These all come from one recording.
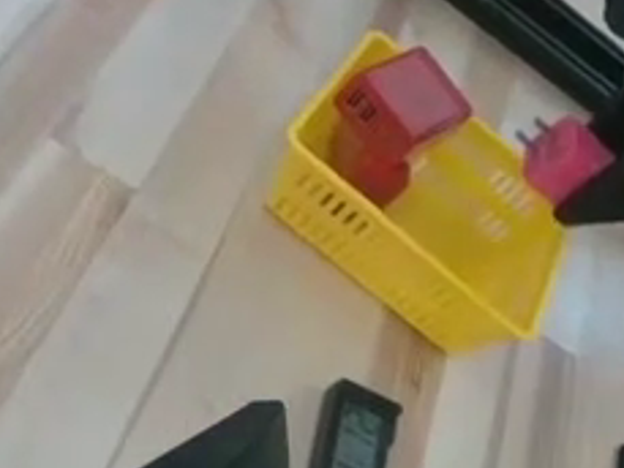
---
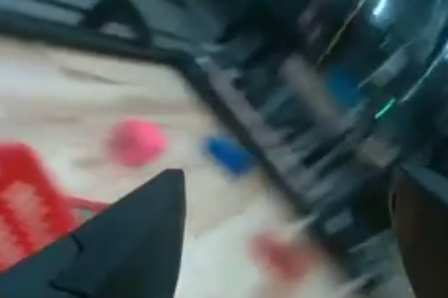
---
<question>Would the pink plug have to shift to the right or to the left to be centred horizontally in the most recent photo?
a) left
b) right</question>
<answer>b)</answer>
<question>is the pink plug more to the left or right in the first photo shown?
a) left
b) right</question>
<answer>b)</answer>
